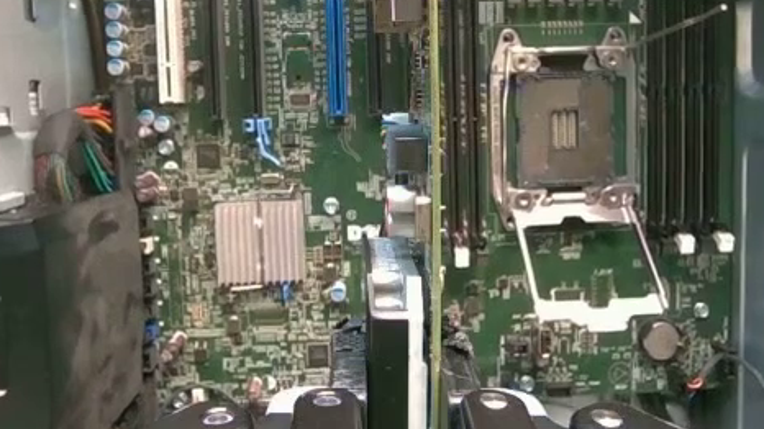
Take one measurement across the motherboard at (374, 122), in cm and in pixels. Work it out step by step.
Actual size ≈ 30.4 cm
Edge pixels: (140, 144), (729, 89)
Size in the image = √((729 - 140)² + (144 - 89)²) = 592 px
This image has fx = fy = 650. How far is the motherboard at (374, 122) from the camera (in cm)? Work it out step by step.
Distance from the camera = focal length · actual size / size in the image = 650 · 30.4 / 592 = 33.4 cm
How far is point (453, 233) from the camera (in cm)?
33.2
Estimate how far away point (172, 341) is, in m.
0.33
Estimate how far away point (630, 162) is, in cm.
33.5
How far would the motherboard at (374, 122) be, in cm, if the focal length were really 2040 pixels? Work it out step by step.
Distance from the camera = focal length · actual size / size in the image = 2040 · 30.4 / 592 = 104.8 cm
